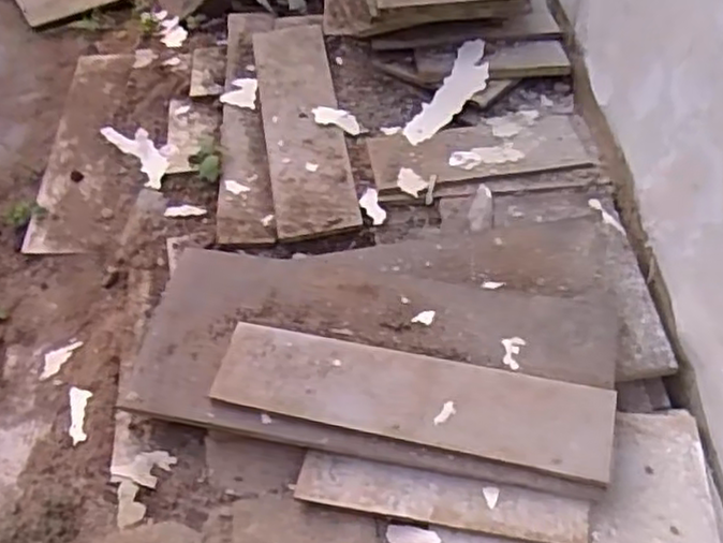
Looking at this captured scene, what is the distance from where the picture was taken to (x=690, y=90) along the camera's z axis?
1.829 feet

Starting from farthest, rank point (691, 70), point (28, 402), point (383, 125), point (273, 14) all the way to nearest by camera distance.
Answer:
point (273, 14) > point (383, 125) > point (28, 402) > point (691, 70)

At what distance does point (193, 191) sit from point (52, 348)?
0.198 meters

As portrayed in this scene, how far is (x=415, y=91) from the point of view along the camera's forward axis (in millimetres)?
781

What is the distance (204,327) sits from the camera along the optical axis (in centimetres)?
60.4

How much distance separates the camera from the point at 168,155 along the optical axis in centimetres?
77.8

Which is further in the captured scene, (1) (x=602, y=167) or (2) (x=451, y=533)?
(1) (x=602, y=167)

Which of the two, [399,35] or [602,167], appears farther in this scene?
[399,35]

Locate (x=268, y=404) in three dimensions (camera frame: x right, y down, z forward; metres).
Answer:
(-0.067, 0.095, 0.551)

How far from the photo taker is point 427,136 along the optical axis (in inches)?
28.79

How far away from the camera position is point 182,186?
753mm

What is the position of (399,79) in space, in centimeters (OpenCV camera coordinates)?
(3.9, -19.8, 79.3)

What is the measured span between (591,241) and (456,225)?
0.114m

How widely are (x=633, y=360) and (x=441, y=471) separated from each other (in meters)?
0.167

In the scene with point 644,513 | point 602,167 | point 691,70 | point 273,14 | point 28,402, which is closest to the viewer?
point 644,513

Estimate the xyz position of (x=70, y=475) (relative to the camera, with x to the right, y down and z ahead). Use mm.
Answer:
(-219, 153, 576)

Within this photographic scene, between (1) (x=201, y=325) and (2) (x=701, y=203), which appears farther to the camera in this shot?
(1) (x=201, y=325)

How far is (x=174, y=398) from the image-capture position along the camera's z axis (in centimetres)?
56.9

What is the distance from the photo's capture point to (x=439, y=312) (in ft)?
1.928

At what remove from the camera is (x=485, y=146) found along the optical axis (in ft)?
2.352

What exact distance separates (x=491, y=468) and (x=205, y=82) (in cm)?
53.7

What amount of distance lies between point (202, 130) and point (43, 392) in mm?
311

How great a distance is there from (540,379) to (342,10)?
1.598 feet
